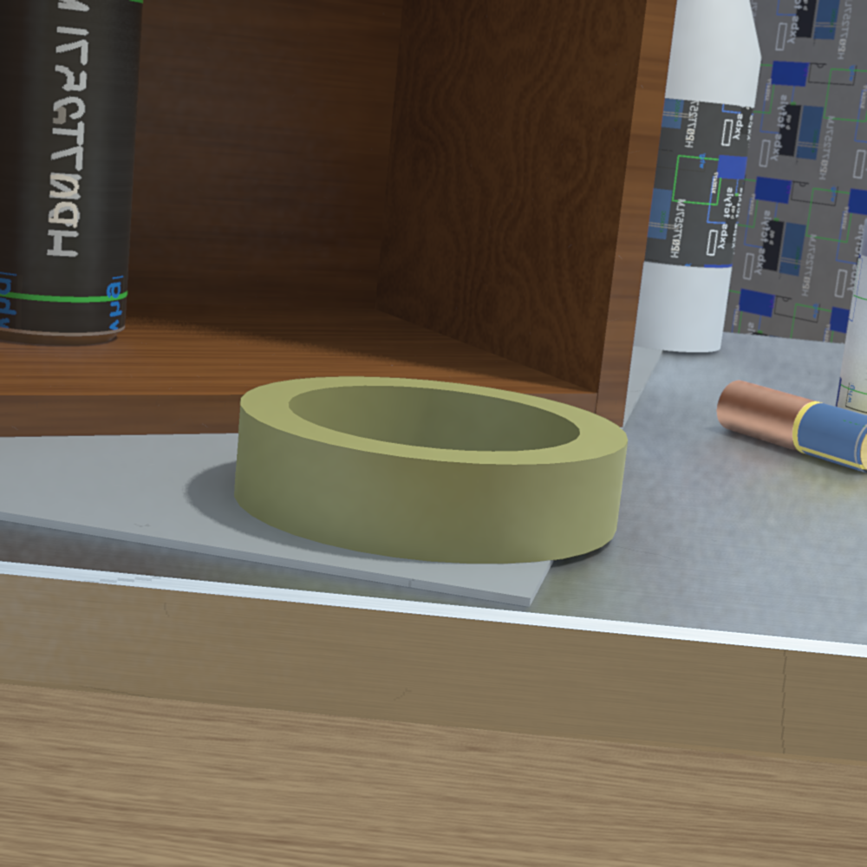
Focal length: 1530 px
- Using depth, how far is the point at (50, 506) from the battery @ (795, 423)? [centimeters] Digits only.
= 26.4
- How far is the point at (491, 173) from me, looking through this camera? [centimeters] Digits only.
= 58.0
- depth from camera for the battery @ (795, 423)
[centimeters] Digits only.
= 51.8
